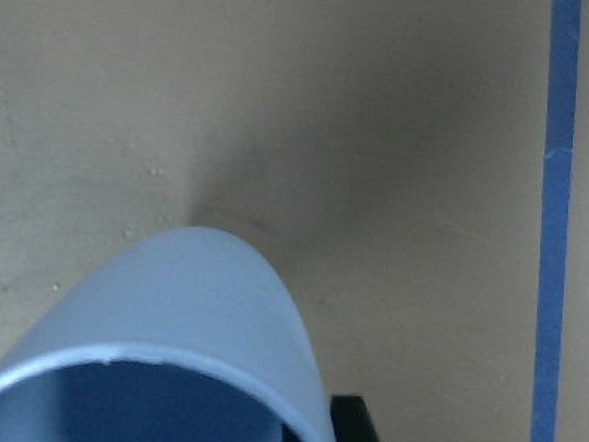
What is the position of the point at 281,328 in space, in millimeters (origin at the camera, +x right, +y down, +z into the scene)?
(-3, 27, 172)

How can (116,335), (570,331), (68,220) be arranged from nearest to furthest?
1. (116,335)
2. (68,220)
3. (570,331)

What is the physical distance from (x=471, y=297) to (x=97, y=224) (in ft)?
0.459

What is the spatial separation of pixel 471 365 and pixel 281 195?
0.100 m

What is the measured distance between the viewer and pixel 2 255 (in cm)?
24.5

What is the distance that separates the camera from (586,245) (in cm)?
25.7

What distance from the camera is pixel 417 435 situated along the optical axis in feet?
0.909

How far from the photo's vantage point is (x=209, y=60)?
22.9 centimetres

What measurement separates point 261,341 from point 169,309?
0.82 inches

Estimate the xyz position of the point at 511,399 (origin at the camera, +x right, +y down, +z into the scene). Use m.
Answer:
(0.084, 0.070, 0.275)

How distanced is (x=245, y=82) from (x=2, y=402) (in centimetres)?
12.5

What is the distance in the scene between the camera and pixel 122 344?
0.128 m

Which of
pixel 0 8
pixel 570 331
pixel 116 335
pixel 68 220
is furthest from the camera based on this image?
pixel 570 331

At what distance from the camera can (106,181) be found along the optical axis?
9.43 inches

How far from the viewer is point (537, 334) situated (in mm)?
267

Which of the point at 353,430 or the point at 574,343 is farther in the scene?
the point at 574,343

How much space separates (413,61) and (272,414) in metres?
0.124

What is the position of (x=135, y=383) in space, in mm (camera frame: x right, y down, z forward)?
(-49, 50, 214)

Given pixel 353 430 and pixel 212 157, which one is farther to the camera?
pixel 212 157

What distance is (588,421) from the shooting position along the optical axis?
0.917 ft

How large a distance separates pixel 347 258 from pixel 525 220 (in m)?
0.066

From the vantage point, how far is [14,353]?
14.3cm
